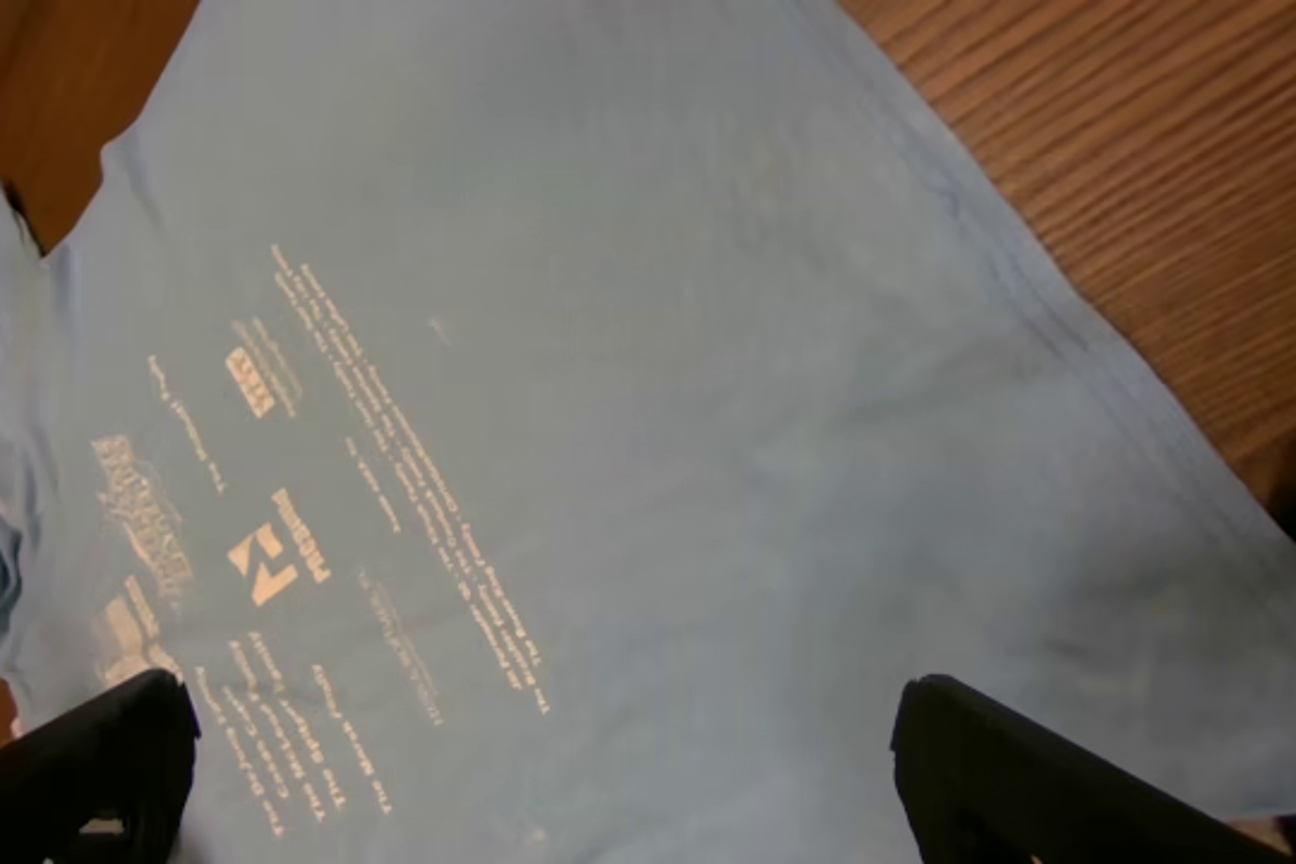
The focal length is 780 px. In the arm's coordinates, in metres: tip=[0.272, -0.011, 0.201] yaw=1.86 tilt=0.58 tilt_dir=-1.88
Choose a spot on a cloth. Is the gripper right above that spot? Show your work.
Cloth: at (553, 416)
Where the gripper would land: (827, 467)
Offset right in the picture ~ -0.113 m
Offset up in the picture ~ 0.013 m
Picture right, in the arm's axes = (cos(yaw), sin(yaw)) = (cos(1.86), sin(1.86)) = (-0.285, 0.958)
Picture up, in the arm's axes = (-sin(yaw), cos(yaw)) = (-0.958, -0.285)
Move = offset right * picture right + offset up * picture up = -0.113 * (-0.285, 0.958) + 0.013 * (-0.958, -0.285) = (0.020, -0.112) m
Target = tip + move = (0.272, -0.011) + (0.020, -0.112) = (0.292, -0.123) m
Distance to move = sqrt(0.020**2 + (-0.112)**2) = 0.114 m
Lined up (within 0.02 m)? 0.114 >= 0.02, so no
